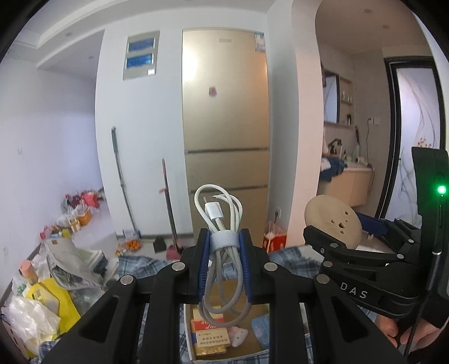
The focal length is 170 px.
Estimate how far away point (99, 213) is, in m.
2.174
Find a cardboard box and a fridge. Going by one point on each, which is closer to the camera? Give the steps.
Cardboard box: pixel (262, 310), depth ≈ 30.3 cm
Fridge: pixel (225, 77), depth ≈ 85.3 cm
Depths: 30.3 < 85.3
Closer to the camera: cardboard box
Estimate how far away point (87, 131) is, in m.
2.343
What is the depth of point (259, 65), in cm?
84.6
